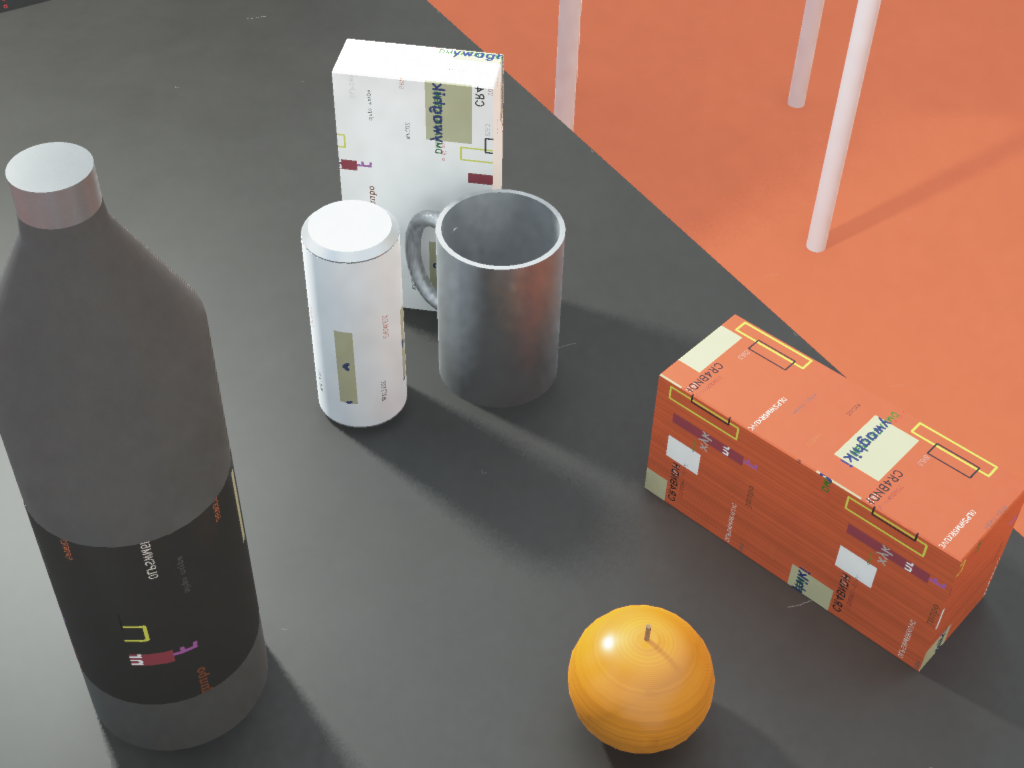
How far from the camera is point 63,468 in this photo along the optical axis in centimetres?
53.4

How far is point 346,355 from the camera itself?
78.5 cm

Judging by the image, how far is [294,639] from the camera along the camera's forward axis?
72.2cm

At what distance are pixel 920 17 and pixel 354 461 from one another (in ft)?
6.701

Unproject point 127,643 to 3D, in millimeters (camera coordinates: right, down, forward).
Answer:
(-169, 114, 613)

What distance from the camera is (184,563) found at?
0.588 m

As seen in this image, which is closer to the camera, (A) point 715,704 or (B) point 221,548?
(B) point 221,548

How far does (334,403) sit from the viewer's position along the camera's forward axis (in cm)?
81.7

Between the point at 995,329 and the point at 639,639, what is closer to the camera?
the point at 639,639

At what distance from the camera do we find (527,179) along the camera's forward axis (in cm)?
101.2

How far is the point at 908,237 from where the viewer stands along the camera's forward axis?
2074mm

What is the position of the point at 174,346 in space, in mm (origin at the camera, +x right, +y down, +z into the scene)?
(-127, -14, 526)

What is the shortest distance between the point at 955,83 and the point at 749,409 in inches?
72.92

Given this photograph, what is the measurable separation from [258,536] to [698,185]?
4.928 ft

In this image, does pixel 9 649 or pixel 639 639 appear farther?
pixel 9 649

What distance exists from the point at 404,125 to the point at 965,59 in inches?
74.14

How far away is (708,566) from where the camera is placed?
2.499ft
